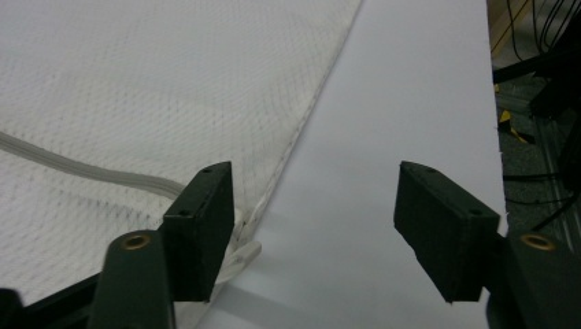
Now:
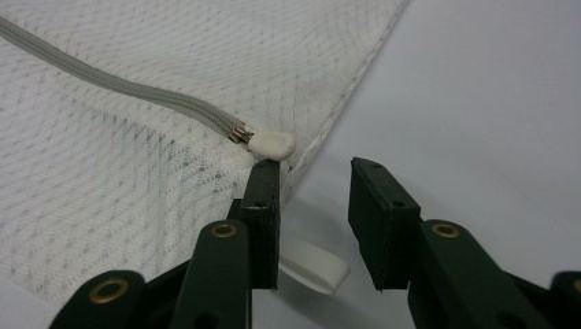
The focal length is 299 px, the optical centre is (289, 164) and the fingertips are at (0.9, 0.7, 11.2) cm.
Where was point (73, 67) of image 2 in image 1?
[58, 163]
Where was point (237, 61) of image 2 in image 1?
[195, 141]
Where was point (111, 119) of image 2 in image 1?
[95, 204]
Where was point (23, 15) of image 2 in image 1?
[11, 125]
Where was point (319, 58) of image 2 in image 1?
[260, 131]
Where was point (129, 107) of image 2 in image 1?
[109, 192]
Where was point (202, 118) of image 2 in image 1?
[169, 195]
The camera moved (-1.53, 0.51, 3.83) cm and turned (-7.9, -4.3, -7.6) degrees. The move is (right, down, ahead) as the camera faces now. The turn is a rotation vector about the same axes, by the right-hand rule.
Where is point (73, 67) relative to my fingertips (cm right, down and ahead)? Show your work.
Match in image 1: (58, 163)
Lens distortion: small
Corrected for the turn = (58, 163) rotated by (7.9, 4.3, 7.6) degrees = (93, 95)
Shift in y = 95 - 67 = 28 px
Pixels from centre = 95 - 164 = -69 px
Depth = (focal length * move down - pixels from centre * move ahead) / shift = (299 * 0.51 - (-69) * 3.83) / 28 = (152.49 - (-264.27)) / 28 = 416.76 / 28 = 14.9 cm
Right of the camera: about -10.9 cm
Down from the camera: about -4.9 cm
From the fingertips = (right, down, depth) - fingertips = (-10.9, -4.9, 14.9) - (0.9, 0.7, 11.2) = (-11.8, -5.6, 3.7) cm
Is that point where the fingertips would close? no
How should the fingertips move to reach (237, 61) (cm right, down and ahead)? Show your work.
Match in image 1: (195, 141)
Lens distortion: small
Corrected for the turn = (195, 141) rotated by (7.9, 4.3, 7.6) degrees = (224, 89)
Shift in y = 89 - 61 = 28 px
Pixels from centre = 89 - 164 = -75 px
Depth = (focal length * move down - pixels from centre * move ahead) / shift = (299 * 0.51 - (-75) * 3.83) / 28 = (152.49 - (-287.25)) / 28 = 439.74 / 28 = 15.7 cm
Right of the camera = (x - centre x) * depth / focal length = (237 - 289) * 15.7 / 299 = -2.7 cm
Down from the camera = (y - centre y) * depth / focal length = (61 - 164) * 15.7 / 299 = -5.4 cm
From the fingertips = (right, down, depth) - fingertips = (-2.7, -5.4, 15.7) - (0.9, 0.7, 11.2) = (-3.6, -6.1, 4.5) cm
Is that point where the fingertips would close? no
